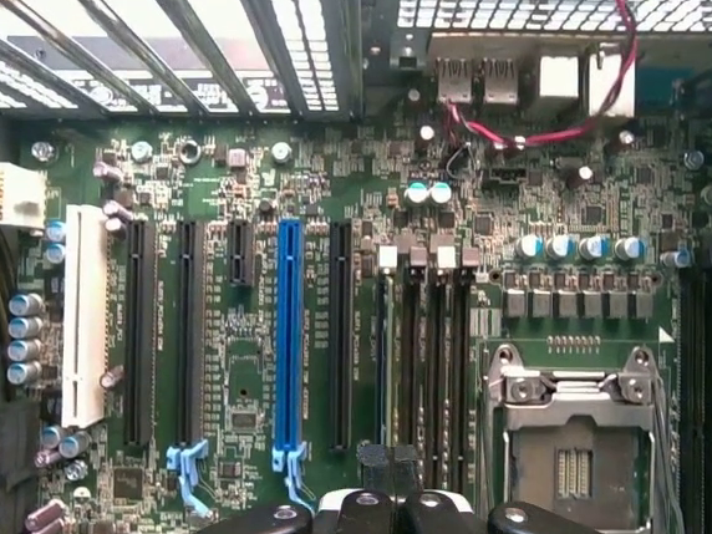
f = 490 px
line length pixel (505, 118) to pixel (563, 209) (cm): 4.5
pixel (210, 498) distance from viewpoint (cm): 20.3
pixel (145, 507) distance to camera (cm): 20.3
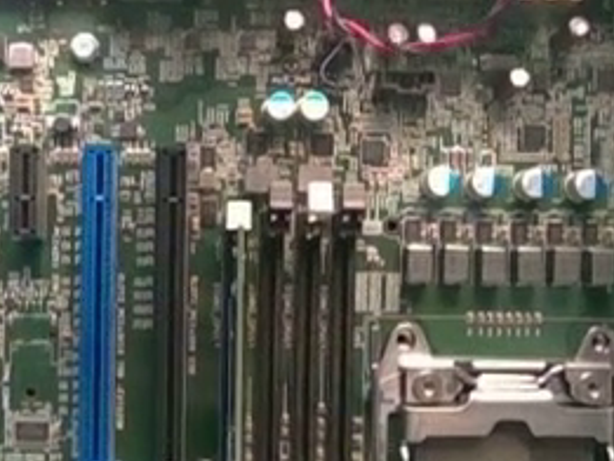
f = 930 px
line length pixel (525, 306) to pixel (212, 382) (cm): 9.4
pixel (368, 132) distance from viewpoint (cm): 27.6
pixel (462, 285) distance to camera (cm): 27.7
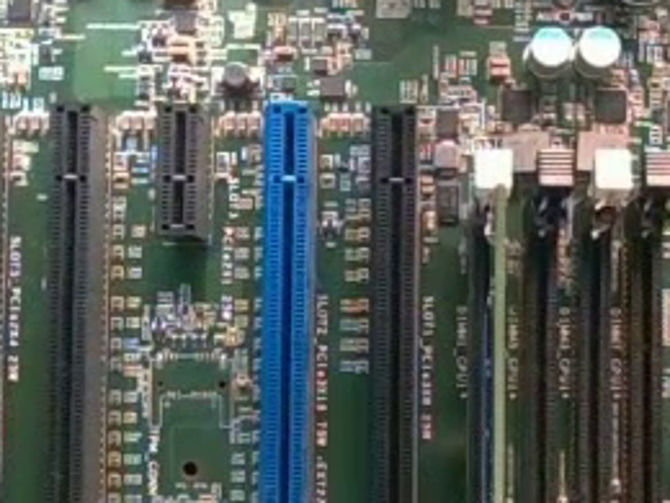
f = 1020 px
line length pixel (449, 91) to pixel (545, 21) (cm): 2.4
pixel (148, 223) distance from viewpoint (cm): 20.9
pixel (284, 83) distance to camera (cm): 21.0
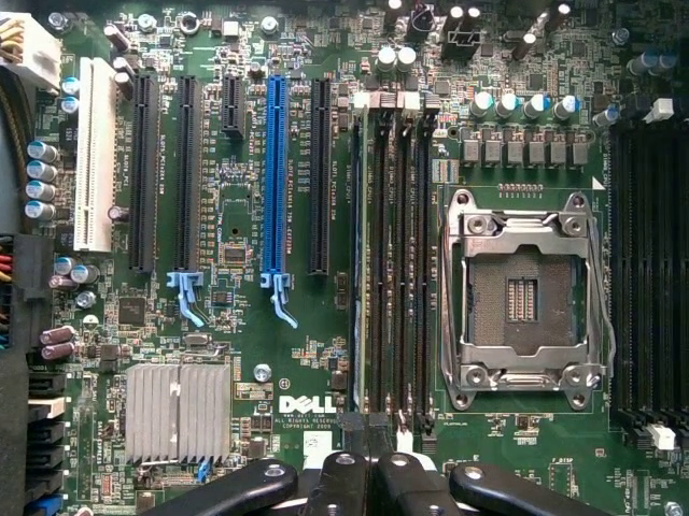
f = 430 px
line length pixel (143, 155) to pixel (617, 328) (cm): 23.6
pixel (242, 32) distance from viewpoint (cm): 20.5
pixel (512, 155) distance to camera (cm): 20.0
